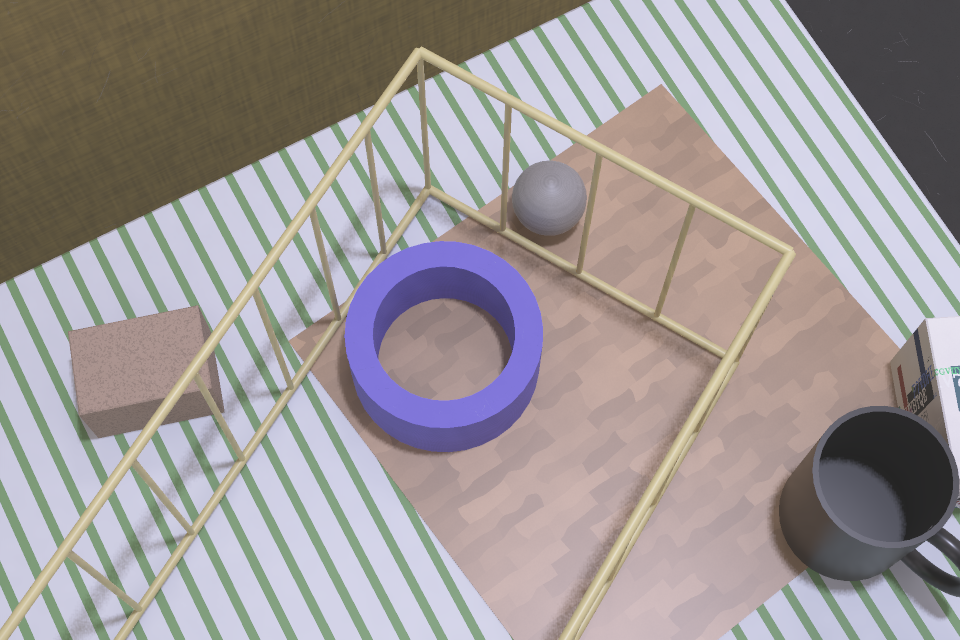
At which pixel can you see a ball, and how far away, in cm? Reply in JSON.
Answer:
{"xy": [549, 198], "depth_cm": 83.9}

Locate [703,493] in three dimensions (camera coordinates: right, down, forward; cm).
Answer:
(12.2, 9.5, 82.3)

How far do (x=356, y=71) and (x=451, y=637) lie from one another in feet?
1.717

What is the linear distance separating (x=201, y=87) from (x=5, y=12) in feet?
0.652

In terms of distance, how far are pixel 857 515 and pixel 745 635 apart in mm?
90

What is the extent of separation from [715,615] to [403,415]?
19.7cm

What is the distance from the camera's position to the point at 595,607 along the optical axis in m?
0.796

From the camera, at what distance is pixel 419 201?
87.6 centimetres

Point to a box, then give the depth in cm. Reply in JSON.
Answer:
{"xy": [141, 370], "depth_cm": 79.9}

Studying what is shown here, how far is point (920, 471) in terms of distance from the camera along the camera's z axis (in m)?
0.782

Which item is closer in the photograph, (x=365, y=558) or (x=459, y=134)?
(x=365, y=558)

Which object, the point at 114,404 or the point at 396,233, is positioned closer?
the point at 114,404

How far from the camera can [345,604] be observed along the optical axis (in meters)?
0.803

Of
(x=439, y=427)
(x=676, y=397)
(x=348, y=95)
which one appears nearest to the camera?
(x=439, y=427)

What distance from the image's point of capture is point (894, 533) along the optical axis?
2.664 ft

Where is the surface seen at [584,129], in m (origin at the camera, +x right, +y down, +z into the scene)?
(0.062, -0.114, 0.901)

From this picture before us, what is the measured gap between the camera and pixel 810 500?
0.748 m

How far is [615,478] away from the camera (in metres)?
0.826

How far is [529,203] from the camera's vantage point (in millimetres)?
843
